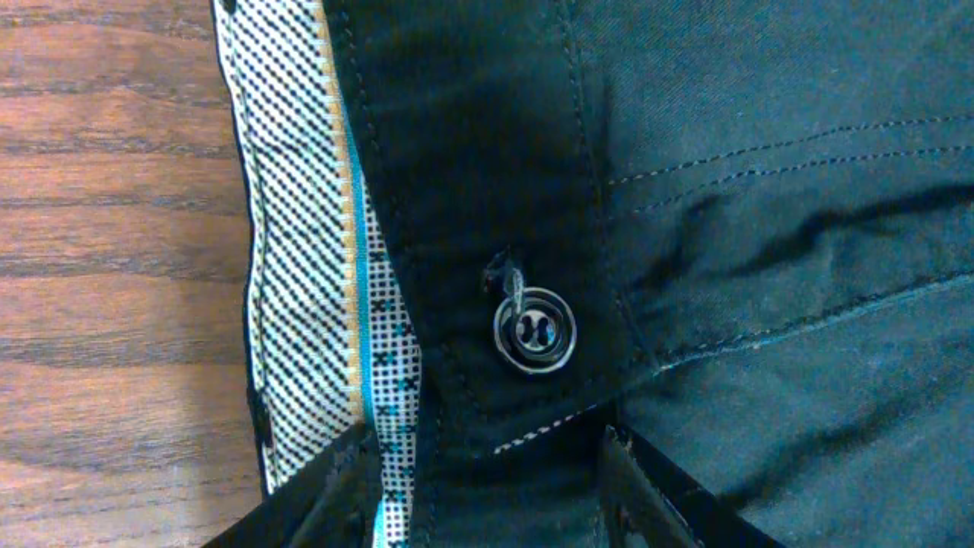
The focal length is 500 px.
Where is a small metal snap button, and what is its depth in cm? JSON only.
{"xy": [536, 334], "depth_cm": 9.2}
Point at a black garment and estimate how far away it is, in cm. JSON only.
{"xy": [708, 151], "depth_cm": 10.5}
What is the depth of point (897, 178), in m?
0.115
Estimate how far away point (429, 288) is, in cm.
9.2
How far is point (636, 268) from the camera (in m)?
0.103
